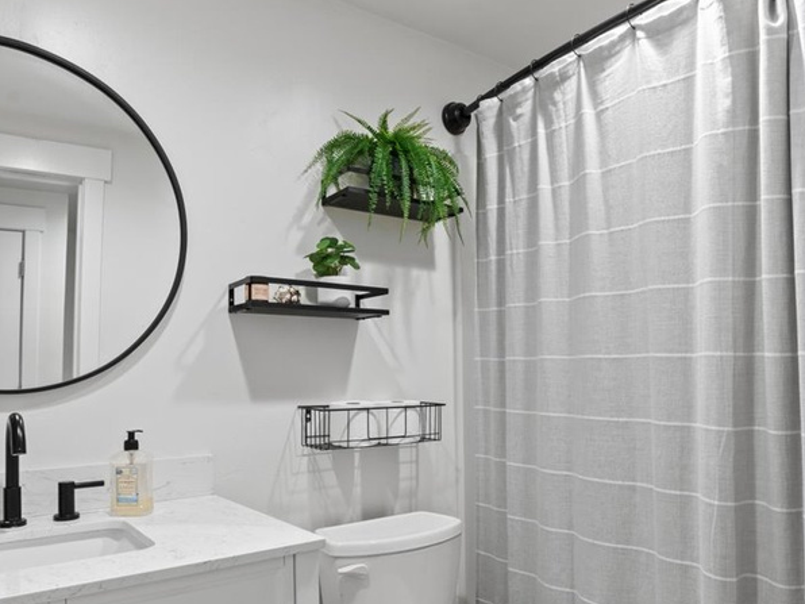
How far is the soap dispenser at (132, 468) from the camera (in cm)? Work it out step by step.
Edges: (132, 429), (132, 517)
True size ≈ 20.7 cm
Apparent size = 517 - 429 = 88 px
Focal length ≈ 630 px
Depth = focal length × true size / apparent size = 630 × 20.7 / 88 = 148.2 cm
